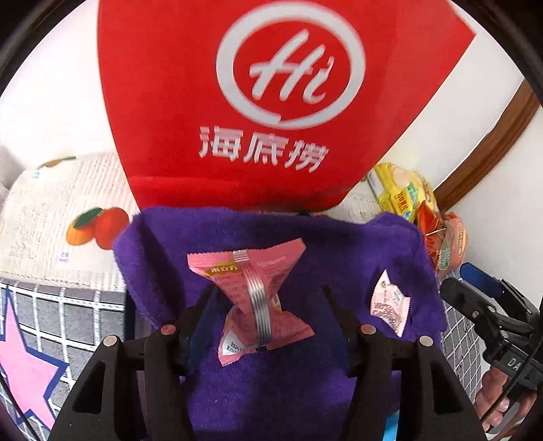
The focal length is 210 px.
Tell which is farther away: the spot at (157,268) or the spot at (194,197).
The spot at (194,197)
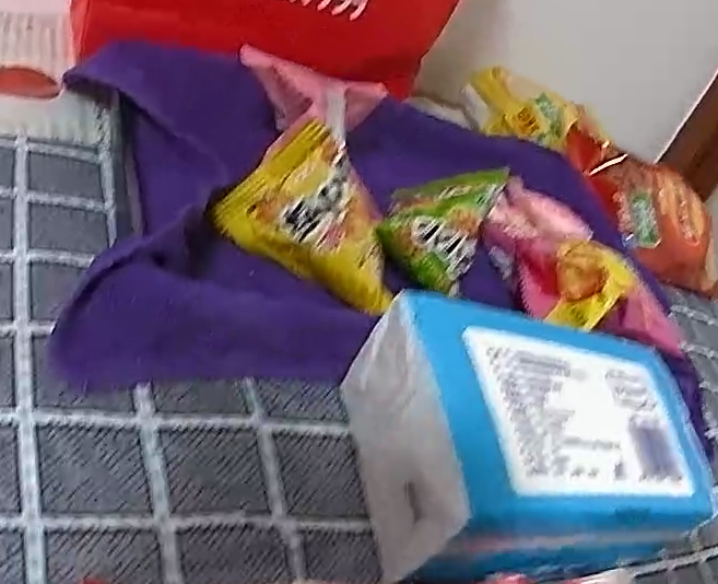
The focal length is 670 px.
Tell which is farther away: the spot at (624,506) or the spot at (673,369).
The spot at (673,369)
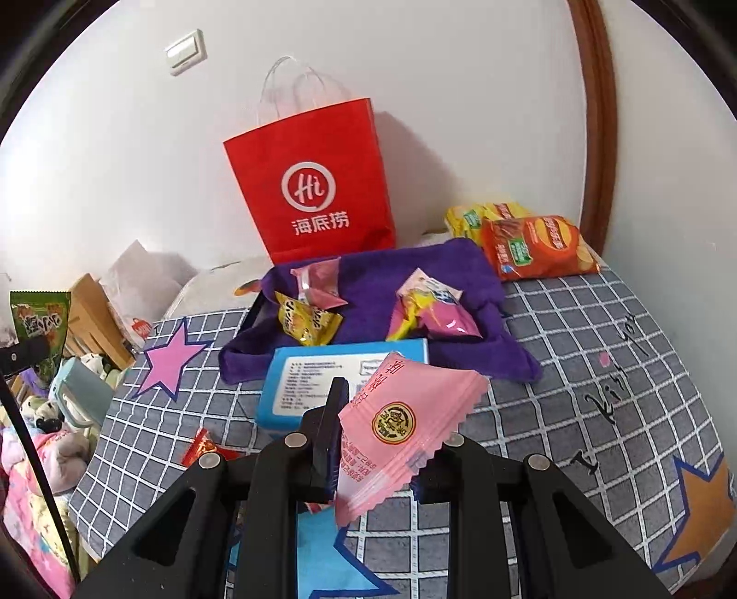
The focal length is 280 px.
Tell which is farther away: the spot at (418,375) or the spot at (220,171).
The spot at (220,171)
